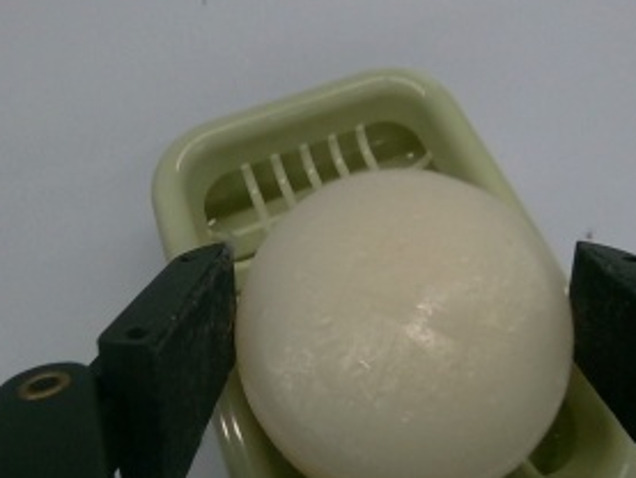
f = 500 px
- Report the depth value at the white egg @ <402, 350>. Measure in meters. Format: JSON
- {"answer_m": 0.075}
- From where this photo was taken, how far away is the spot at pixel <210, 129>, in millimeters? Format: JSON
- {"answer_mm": 134}
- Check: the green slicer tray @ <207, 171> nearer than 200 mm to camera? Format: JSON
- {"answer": true}
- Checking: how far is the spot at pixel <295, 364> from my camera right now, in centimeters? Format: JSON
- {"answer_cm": 7.8}
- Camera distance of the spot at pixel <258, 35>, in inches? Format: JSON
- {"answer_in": 7.6}
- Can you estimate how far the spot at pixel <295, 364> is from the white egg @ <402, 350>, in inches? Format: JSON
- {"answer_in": 0.7}
